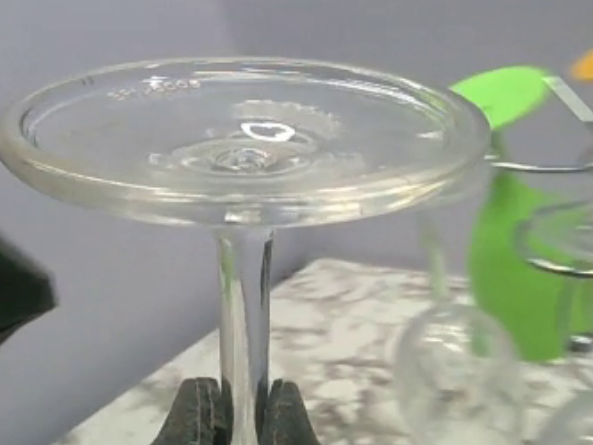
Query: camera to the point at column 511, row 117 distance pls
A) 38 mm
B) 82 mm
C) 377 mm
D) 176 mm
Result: C)
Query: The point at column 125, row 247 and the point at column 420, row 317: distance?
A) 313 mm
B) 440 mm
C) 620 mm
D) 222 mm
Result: C)
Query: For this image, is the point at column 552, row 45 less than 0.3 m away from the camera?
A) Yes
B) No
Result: B)
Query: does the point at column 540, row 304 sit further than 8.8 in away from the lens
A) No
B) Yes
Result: B)
